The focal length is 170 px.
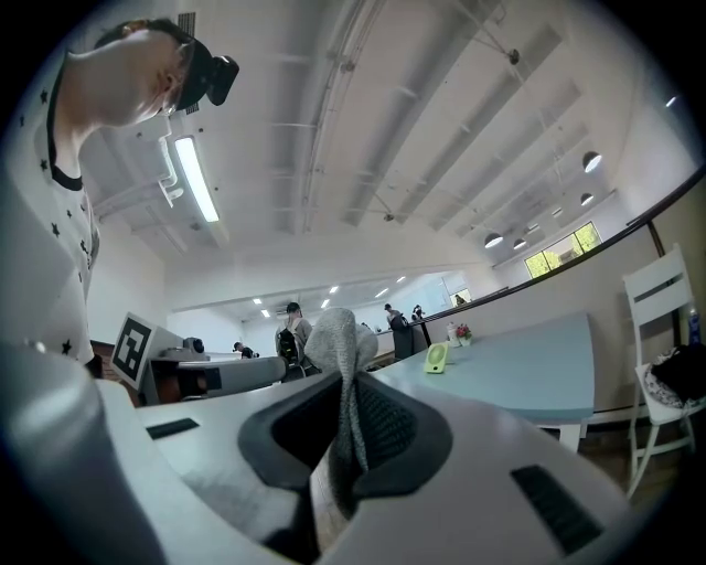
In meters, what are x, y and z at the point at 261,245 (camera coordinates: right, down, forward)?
(-1.791, -0.834, 2.974)

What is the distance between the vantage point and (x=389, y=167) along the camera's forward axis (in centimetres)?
240.6

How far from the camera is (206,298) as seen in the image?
7.801 feet

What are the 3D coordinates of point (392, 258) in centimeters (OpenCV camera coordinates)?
(94.8, -70.3, 391.4)

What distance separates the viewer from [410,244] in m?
4.278

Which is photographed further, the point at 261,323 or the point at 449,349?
the point at 261,323

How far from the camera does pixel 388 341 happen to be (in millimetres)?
2137

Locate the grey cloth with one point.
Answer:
(338, 342)

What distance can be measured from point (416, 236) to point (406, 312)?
2710 millimetres

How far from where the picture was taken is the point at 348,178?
8.695 feet

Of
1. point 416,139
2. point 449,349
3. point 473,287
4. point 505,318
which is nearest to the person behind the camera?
point 505,318

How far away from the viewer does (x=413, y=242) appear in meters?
4.331

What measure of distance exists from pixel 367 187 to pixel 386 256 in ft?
5.329

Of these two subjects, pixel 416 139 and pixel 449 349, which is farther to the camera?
pixel 416 139

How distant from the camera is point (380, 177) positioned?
2.652m

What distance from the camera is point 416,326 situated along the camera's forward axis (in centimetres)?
165.0

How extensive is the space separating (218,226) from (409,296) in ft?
19.287

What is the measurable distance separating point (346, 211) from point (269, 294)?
2361mm
